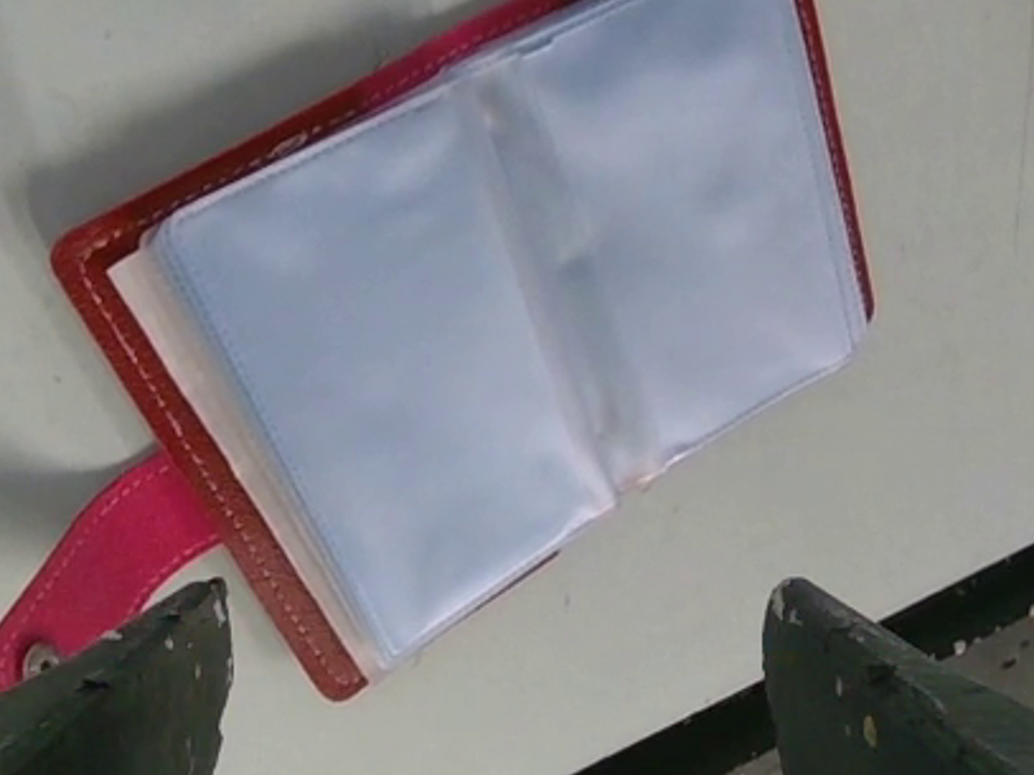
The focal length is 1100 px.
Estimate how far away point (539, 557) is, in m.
0.229
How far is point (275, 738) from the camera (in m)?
0.227
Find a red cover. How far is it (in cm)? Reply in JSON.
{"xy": [97, 245], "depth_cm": 17.3}
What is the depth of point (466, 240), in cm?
19.8
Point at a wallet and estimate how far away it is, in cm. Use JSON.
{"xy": [456, 303], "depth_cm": 20.2}
